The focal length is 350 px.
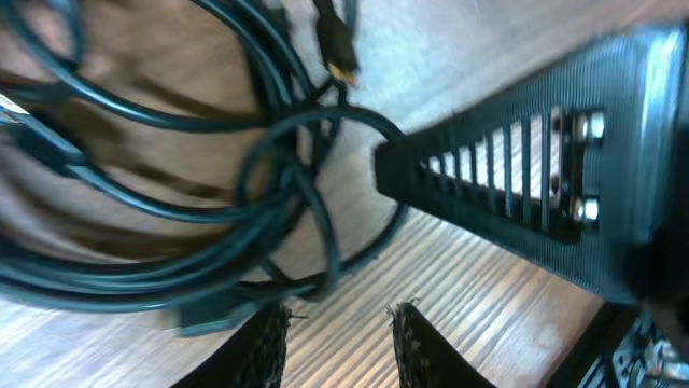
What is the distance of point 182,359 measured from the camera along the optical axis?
151 mm

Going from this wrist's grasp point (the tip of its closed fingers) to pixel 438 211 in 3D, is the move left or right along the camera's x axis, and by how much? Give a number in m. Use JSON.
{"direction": "right", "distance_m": 0.032}

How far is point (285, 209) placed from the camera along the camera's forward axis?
0.165 metres

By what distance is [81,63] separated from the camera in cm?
12.4

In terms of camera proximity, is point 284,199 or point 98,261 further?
point 284,199

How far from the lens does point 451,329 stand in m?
0.234

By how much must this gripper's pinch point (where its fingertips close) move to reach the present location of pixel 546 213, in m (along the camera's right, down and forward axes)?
(0.058, -0.028, 0.004)

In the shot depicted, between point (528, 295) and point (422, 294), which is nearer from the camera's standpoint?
point (422, 294)

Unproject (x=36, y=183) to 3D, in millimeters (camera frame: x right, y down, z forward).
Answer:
(-108, -4, 121)

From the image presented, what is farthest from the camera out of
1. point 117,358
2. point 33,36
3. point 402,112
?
point 402,112

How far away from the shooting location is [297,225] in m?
0.171

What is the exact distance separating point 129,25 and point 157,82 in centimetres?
2.2

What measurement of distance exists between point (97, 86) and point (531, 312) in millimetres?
314

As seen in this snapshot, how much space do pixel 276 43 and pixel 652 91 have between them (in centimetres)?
13.2

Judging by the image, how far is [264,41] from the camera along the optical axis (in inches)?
5.97

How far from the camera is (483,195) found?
0.354 ft

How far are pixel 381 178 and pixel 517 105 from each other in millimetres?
50

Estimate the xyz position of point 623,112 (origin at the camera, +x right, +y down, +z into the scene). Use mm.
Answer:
(62, -18, 77)

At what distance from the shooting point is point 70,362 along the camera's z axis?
0.131 m

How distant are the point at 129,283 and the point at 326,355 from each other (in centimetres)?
10.4

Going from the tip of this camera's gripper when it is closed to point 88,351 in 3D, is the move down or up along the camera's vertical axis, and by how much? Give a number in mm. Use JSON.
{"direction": "down", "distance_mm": 27}

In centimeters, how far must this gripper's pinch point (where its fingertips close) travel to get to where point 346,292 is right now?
9.6

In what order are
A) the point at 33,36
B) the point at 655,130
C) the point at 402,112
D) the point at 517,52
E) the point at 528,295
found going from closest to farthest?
the point at 655,130
the point at 33,36
the point at 402,112
the point at 517,52
the point at 528,295

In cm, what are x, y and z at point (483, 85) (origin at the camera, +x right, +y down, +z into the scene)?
(9.0, -7.1, 22.5)

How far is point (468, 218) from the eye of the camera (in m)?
0.109

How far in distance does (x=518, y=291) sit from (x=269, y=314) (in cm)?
24.3
